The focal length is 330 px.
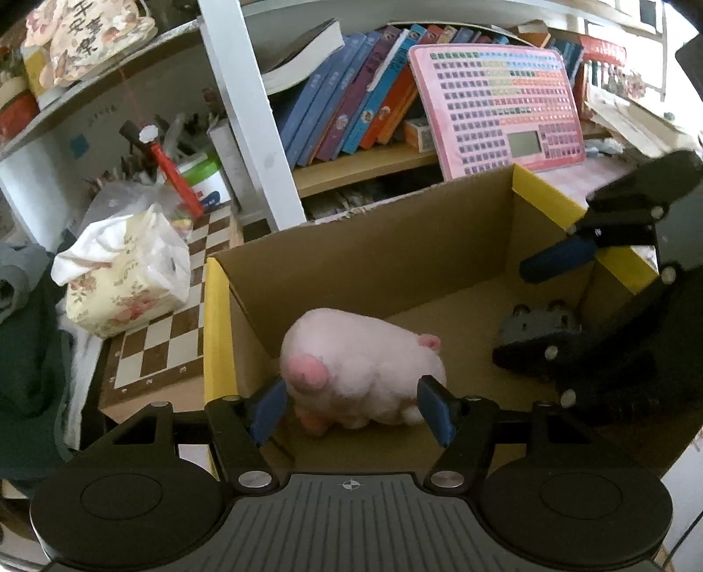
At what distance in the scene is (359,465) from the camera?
0.205 meters

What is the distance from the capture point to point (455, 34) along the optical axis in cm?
36.3

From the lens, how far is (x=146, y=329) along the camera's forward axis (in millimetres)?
267

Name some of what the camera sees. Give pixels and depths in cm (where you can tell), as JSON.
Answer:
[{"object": "pink toy keyboard", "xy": [497, 110], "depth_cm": 39.0}, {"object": "chessboard", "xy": [158, 335], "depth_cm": 26.0}, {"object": "grey toy", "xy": [536, 324]}, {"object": "pink plush pig", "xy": [360, 365], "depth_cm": 18.4}, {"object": "cardboard box", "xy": [374, 247], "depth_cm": 23.0}, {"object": "floral tissue pack", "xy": [123, 282], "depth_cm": 22.7}]

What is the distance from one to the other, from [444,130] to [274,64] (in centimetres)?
23.9

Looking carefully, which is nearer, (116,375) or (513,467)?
(513,467)

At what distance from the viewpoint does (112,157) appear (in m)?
0.486

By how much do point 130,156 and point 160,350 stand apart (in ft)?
1.482

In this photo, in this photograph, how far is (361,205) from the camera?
489 millimetres

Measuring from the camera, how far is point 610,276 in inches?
6.13

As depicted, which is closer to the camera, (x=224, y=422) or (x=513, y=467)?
(x=513, y=467)

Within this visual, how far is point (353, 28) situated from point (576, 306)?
23.68 inches

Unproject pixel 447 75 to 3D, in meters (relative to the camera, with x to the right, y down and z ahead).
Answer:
(0.131, -0.316, 0.361)

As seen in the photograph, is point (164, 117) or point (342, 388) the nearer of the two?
point (342, 388)

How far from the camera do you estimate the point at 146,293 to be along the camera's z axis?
0.759ft

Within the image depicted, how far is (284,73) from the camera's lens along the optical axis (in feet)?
1.051

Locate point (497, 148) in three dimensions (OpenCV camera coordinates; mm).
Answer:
(212, -228, 410)

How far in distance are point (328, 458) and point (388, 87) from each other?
0.470 metres
